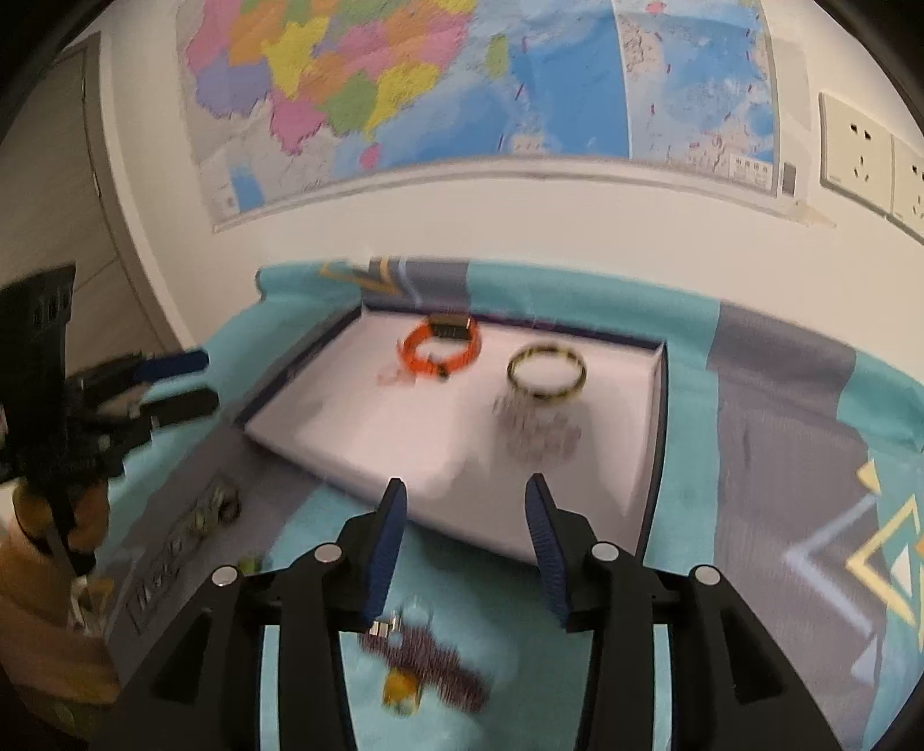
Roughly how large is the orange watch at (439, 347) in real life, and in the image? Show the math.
Real size ≈ 7.1 cm
Opposite edges: (412, 372), (473, 319)
Size in pixels = √((473 - 412)² + (372 - 319)²) = 81 px
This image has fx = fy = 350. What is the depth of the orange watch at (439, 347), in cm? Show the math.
Depth = focal length × real size / size in pixels = 350 × 7.1 / 81 = 30.7 cm
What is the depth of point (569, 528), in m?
0.087
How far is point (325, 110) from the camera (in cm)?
29.7
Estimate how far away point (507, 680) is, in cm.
12.6
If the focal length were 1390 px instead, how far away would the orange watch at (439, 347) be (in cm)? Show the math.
Depth = focal length × real size / size in pixels = 1390 × 7.1 / 81 = 121.8 cm
